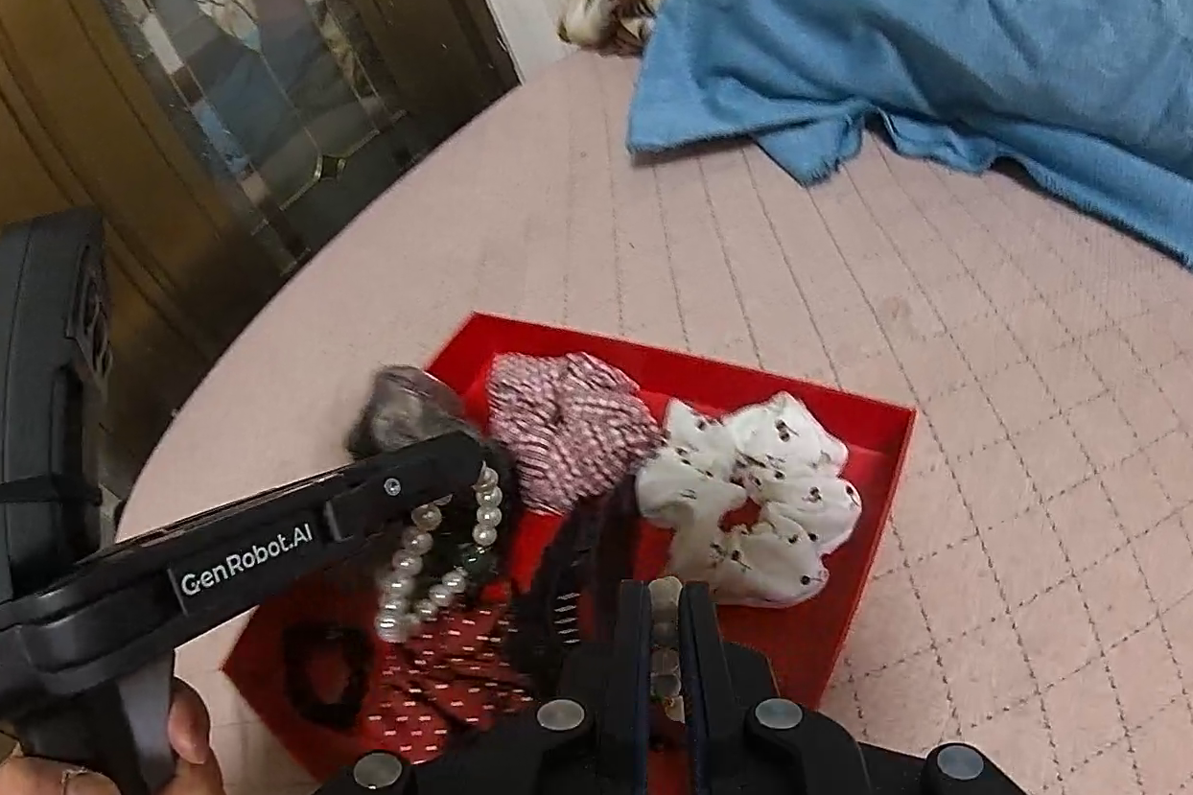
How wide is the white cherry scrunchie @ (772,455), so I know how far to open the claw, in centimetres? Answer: 8
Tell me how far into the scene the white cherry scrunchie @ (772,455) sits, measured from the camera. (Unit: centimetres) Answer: 22
